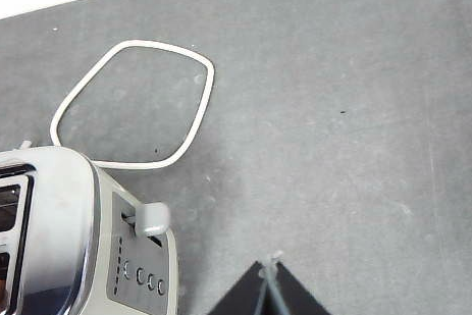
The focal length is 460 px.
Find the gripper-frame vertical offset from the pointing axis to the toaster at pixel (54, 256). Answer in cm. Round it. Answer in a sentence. The gripper should go 9 centimeters down.
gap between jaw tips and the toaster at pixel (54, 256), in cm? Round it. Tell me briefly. 23 centimeters, roughly.
